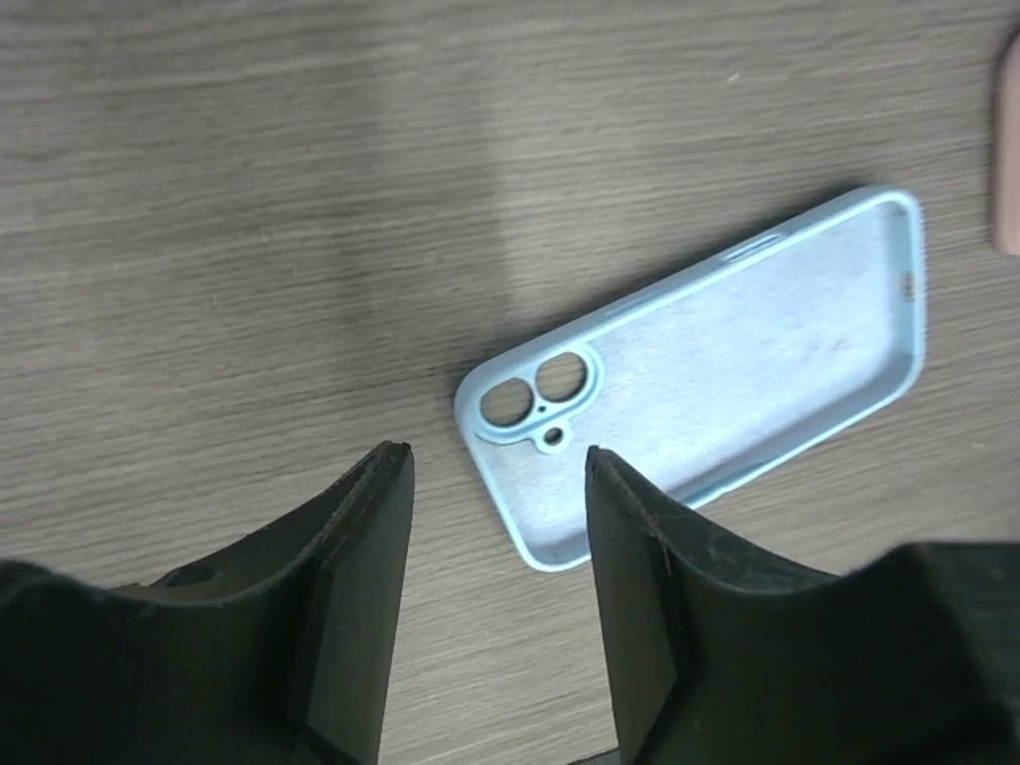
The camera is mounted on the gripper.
What's your best estimate of how long the phone case is? Roughly is fine. Say it as you would aloud.
Answer: Fifteen centimetres
camera to the phone case distance pls
Roughly is fine. Say it as you would aloud.
Answer: Twenty centimetres
